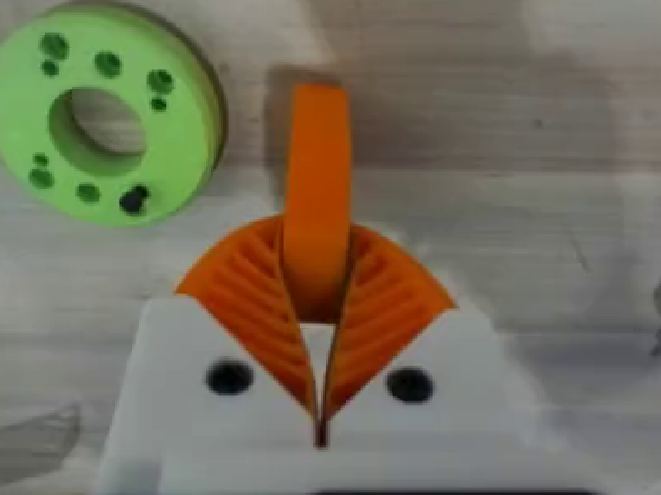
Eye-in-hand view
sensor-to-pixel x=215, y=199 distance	25.5 centimetres
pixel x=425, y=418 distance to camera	11.6 centimetres
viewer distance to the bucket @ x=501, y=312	can't see any bucket
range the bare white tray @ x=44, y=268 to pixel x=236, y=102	not in this picture
